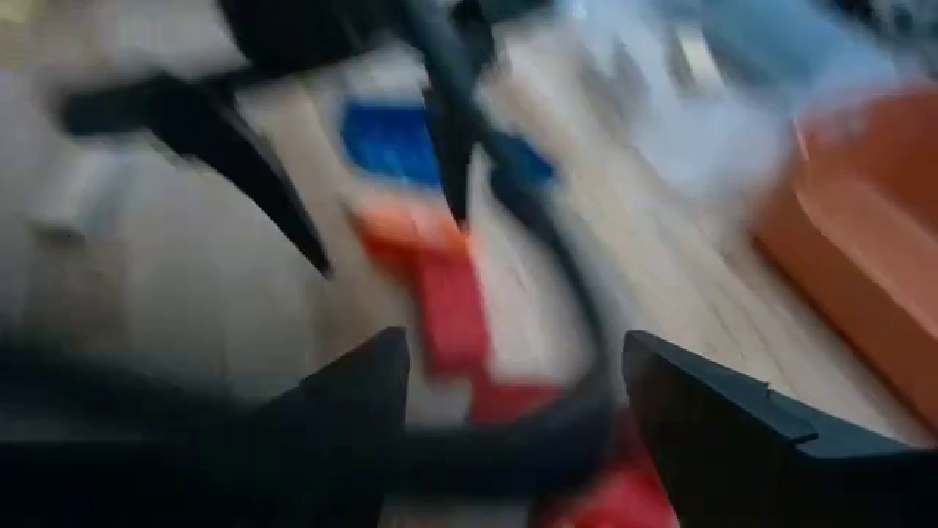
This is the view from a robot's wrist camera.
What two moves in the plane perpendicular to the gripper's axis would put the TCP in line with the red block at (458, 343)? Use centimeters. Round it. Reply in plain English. The sideways and vertical offset from the gripper's axis to the red block at (458, 343) is 2cm to the left and 6cm down.
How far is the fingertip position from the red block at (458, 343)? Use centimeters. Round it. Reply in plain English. The distance from the fingertips to the red block at (458, 343) is 13cm.
